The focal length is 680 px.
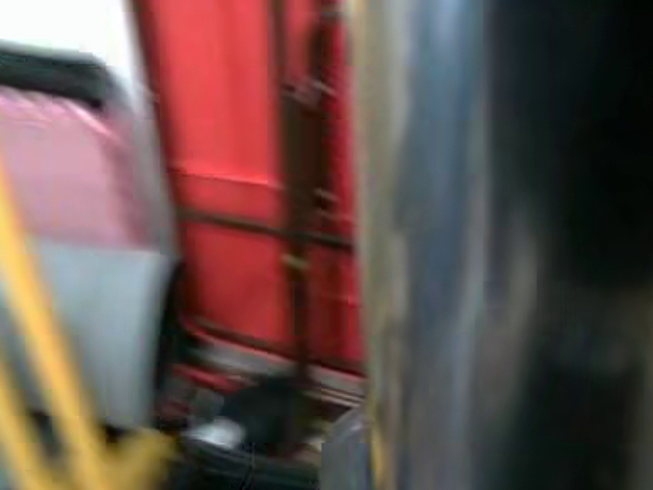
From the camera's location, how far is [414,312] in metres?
0.070

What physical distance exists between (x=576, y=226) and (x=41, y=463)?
1.036 meters

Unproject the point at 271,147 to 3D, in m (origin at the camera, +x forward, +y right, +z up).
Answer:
(0.886, -0.068, 0.123)

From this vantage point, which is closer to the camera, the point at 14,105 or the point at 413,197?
the point at 413,197

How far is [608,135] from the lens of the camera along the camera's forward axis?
57mm

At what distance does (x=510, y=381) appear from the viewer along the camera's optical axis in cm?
6.5

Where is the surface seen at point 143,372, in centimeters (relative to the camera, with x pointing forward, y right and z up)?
(93.9, -24.8, -17.4)

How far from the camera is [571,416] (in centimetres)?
6.5

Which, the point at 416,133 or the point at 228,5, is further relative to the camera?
the point at 228,5

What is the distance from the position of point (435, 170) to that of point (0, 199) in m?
0.796

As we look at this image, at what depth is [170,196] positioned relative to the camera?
982 millimetres

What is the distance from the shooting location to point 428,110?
0.207 feet

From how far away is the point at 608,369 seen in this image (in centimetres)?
6.3

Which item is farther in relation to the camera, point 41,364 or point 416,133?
point 41,364

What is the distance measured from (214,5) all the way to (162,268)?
352mm

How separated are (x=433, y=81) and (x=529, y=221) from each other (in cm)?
1.5

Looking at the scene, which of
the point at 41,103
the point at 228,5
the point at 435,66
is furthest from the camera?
the point at 41,103

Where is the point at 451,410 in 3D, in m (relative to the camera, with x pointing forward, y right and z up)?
(0.069, 0.013, -0.017)

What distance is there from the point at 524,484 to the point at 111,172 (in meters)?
1.006

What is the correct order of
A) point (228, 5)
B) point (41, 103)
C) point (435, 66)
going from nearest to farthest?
point (435, 66) → point (228, 5) → point (41, 103)

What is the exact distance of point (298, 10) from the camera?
2.477ft

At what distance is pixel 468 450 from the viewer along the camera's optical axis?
6.9 centimetres
